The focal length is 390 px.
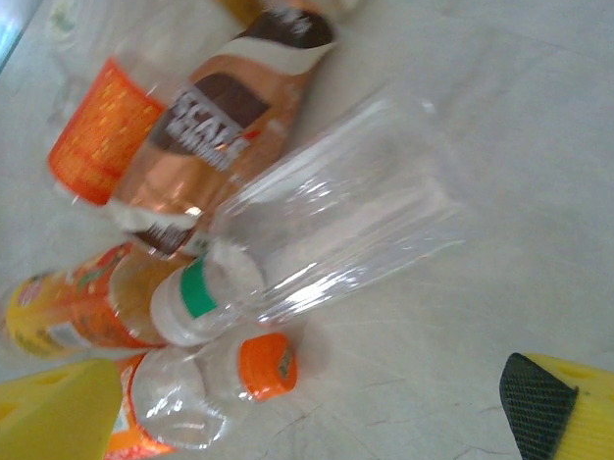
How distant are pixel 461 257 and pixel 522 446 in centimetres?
8.7

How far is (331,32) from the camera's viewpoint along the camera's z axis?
178mm

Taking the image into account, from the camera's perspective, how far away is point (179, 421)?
0.186 metres

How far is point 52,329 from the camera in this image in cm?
22.8

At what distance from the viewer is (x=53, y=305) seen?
0.728ft

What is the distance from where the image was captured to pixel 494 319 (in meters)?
0.155

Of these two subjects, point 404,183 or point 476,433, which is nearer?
point 404,183

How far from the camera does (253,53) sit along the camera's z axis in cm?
16.7

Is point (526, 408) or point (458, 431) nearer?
point (526, 408)

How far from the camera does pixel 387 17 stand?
0.182 meters

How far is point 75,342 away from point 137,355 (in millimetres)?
50

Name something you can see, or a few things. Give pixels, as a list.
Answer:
- clear bottle [337, 220]

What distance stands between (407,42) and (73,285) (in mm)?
215

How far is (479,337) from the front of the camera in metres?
0.158

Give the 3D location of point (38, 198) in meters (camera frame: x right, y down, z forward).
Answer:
(-0.254, -0.030, 0.360)

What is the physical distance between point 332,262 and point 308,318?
0.070 metres

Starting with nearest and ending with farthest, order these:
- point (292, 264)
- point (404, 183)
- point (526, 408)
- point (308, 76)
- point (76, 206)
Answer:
point (526, 408) < point (404, 183) < point (292, 264) < point (308, 76) < point (76, 206)

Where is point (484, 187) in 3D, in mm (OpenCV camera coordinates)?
(73, -17, 158)
